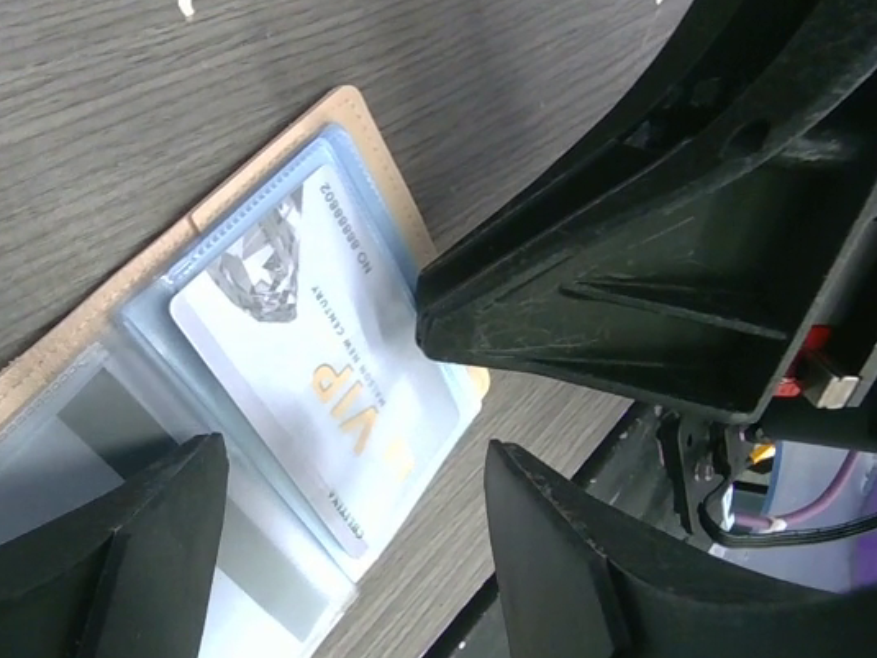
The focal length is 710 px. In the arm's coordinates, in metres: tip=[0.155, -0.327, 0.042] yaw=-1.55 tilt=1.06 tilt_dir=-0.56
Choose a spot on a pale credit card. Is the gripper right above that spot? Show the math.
Pale credit card: at (295, 310)
Spot straight below the gripper: (284, 444)
Gap right in the picture ~ 0.003 m
Gap up in the picture ~ 0.031 m
Picture right, in the arm's axes = (cos(yaw), sin(yaw)) = (cos(-1.55), sin(-1.55)) = (0.021, -1.000)
Picture up, in the arm's axes = (-sin(yaw), cos(yaw)) = (1.000, 0.021)
Move = gap right * picture right + gap up * picture up = 0.003 * (0.021, -1.000) + 0.031 * (1.000, 0.021) = (0.031, -0.002) m
Target = tip + move = (0.155, -0.327) + (0.031, -0.002) = (0.186, -0.329) m
Length of the move = sqrt(0.031**2 + (-0.002)**2) = 0.031 m
Lined up (within 0.02 m)? 0.031 >= 0.02, so no
